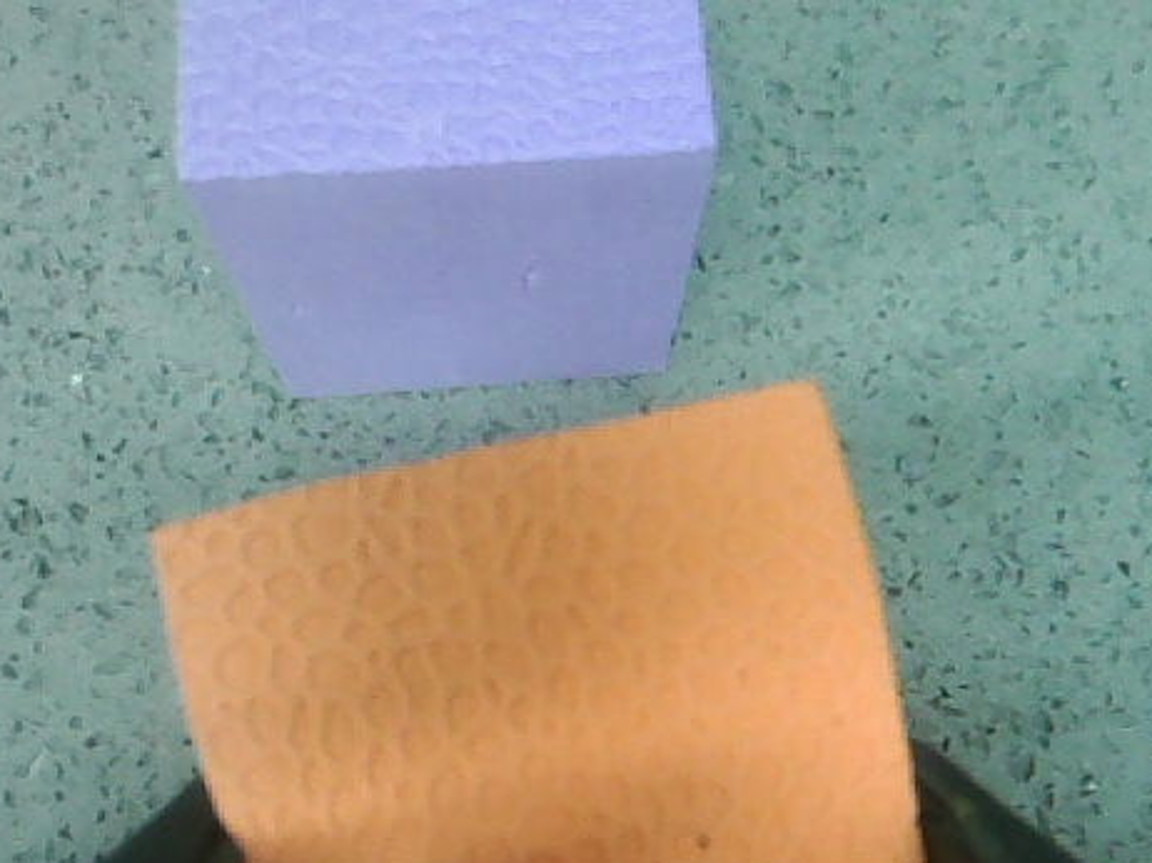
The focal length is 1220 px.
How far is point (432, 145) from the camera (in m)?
0.14
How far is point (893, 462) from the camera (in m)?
0.19
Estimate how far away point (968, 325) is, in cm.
19.6
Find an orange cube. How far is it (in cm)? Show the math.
Pixel: (549, 799)
Edges: (239, 846), (908, 752)
Size in the image = √((908 − 239)² + (846 − 752)²) = 676 px
Real size ≈ 5.3 cm
Depth = focal length × real size / size in the image = 1220 × 5.3 / 676 = 9.6 cm
